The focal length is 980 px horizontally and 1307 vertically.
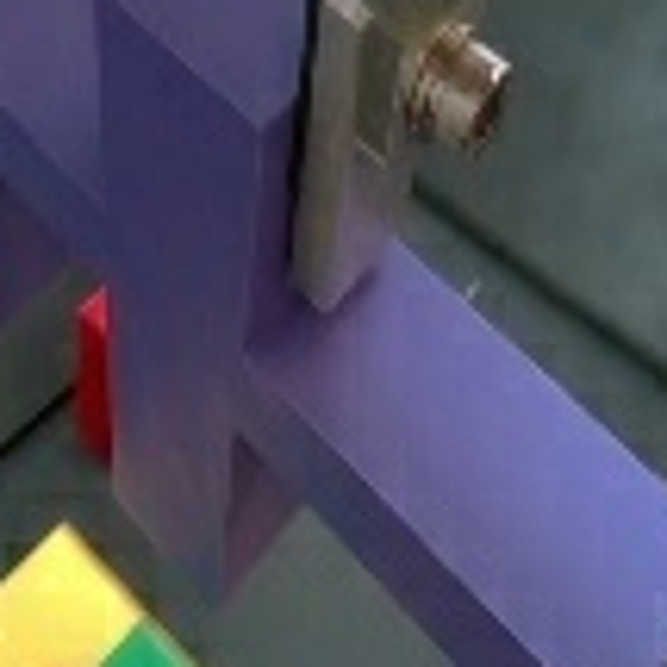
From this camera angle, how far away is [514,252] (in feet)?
2.185

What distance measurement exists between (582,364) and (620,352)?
29mm

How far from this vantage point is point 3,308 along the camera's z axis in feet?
0.721

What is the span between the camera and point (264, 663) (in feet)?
1.507

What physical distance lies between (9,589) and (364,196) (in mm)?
306

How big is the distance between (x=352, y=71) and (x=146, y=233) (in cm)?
4.6

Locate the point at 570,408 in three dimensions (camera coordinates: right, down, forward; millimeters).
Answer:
(34, 8, 150)

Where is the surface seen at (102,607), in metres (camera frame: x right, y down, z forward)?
(-0.095, 0.085, 0.394)

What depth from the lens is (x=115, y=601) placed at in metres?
0.396

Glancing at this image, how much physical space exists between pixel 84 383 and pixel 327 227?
0.383m

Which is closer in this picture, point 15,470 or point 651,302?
point 15,470

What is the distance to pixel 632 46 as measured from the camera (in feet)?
2.162

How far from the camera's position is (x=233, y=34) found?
0.126 m

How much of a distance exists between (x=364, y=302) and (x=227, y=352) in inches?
0.88

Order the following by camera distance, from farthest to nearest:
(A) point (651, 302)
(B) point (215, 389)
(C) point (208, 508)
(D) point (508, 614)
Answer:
(A) point (651, 302) > (C) point (208, 508) > (B) point (215, 389) > (D) point (508, 614)

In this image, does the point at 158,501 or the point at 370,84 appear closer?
the point at 370,84

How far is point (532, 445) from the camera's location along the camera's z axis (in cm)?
14.6

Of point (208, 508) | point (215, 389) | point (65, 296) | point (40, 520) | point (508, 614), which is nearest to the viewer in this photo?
point (508, 614)

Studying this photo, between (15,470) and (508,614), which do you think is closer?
(508,614)

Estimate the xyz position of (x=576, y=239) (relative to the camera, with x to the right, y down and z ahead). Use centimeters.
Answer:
(15.3, -4.5, 65.5)

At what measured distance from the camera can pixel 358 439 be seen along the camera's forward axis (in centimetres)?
14.2

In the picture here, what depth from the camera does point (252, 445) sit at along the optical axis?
6.56 inches
